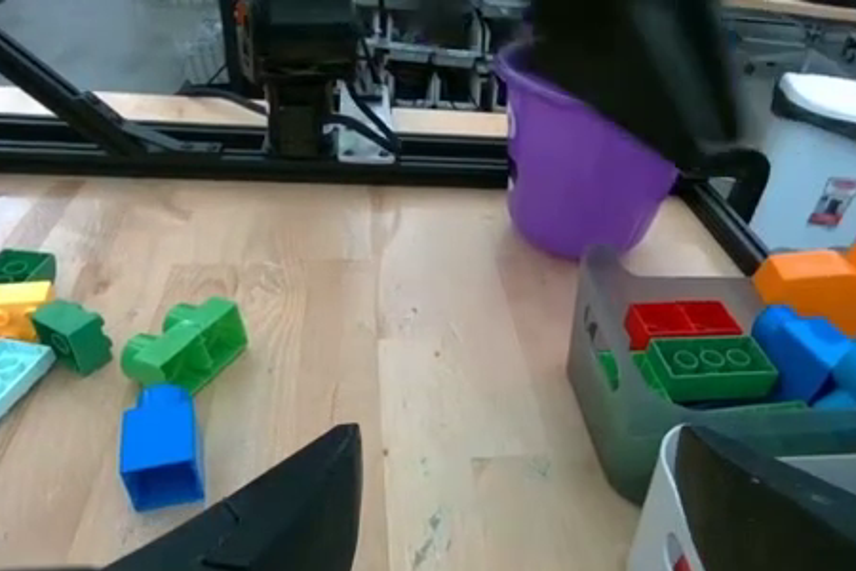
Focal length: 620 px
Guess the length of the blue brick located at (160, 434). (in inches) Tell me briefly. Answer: Around 2.3 inches, longest side.
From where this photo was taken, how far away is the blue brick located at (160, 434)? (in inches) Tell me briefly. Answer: About 11.1 inches.
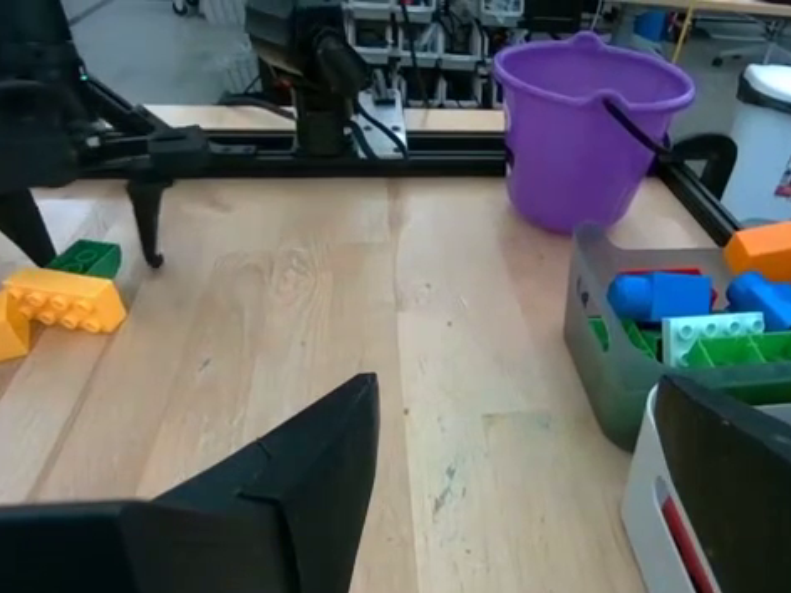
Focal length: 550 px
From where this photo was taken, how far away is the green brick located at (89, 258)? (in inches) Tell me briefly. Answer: About 15.0 inches.
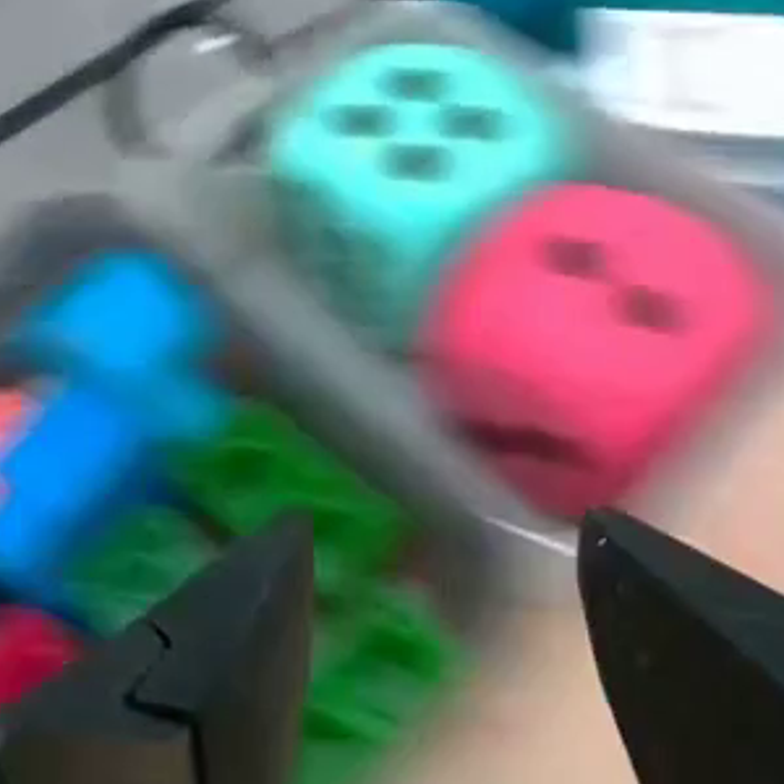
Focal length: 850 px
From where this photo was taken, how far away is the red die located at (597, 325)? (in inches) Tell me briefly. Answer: About 9.4 inches.
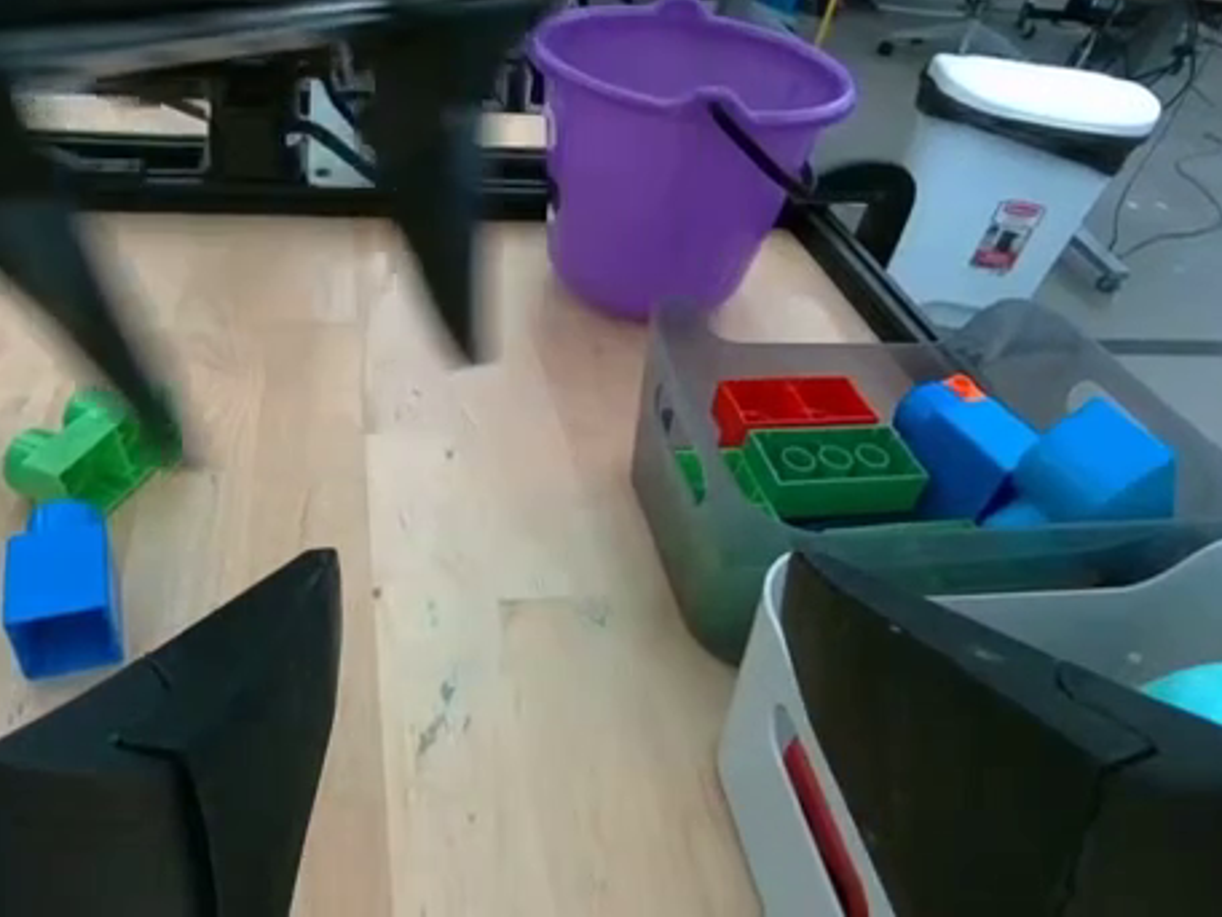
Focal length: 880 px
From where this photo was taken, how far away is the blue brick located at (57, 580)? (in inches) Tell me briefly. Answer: About 11.0 inches.
